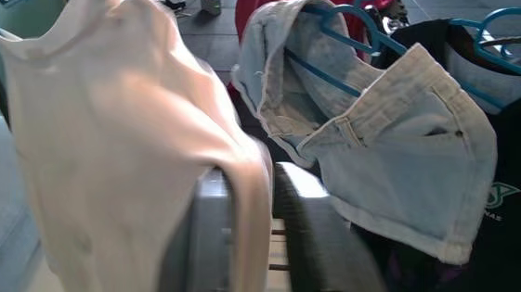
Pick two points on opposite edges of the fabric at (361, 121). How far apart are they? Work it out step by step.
True size ≈ 30.5 cm
Edges: (239, 60), (490, 186)
Size in the image = √((490 - 239)² + (186 - 60)²) = 281 px
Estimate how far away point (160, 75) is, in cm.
14.2
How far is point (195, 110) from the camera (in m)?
0.132
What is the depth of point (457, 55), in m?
0.405
